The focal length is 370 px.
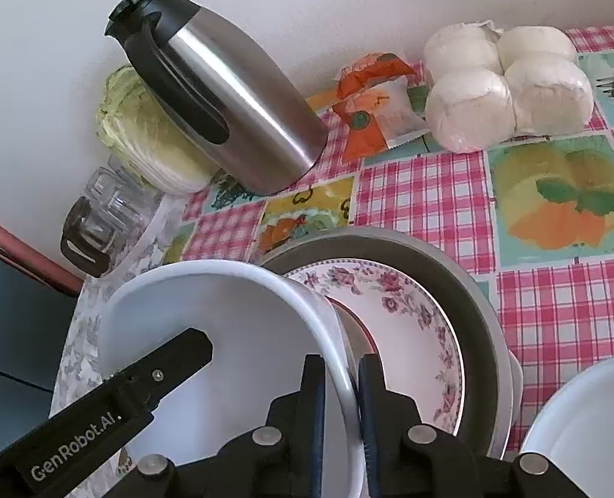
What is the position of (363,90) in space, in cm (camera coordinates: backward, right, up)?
(-37.2, 5.9, 17.5)

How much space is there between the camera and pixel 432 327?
0.663ft

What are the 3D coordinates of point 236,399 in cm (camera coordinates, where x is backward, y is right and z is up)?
(-15.3, -3.3, -6.7)

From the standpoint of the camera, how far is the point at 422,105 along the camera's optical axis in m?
0.335

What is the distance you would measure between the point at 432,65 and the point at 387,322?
0.231m

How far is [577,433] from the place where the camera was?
136 mm

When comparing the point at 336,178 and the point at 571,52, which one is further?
the point at 336,178

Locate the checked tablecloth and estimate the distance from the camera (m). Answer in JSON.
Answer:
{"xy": [564, 291], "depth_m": 0.199}

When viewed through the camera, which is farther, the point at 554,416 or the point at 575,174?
the point at 575,174

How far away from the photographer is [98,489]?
36.7 cm

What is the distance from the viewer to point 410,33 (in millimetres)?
400

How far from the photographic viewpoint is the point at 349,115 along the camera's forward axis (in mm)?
345

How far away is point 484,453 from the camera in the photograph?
0.464ft

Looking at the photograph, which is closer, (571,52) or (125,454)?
(571,52)

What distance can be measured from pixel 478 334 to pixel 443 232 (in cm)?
11.6

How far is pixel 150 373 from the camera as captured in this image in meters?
0.117

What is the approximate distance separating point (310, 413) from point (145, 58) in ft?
0.923

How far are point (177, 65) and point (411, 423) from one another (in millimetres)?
337
